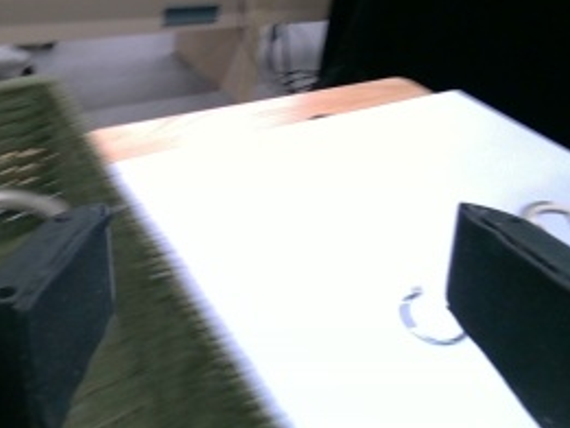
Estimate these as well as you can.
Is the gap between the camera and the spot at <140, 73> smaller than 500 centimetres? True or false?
true
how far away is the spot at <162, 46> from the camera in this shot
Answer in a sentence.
The distance from the camera to the spot at <162, 46> is 220.1 centimetres.
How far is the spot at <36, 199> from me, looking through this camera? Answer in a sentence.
From where the picture was taken, the spot at <36, 199> is about 33.4 centimetres away.
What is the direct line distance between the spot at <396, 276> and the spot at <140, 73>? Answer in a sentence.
The spot at <396, 276> and the spot at <140, 73> sit about 180.9 centimetres from each other.
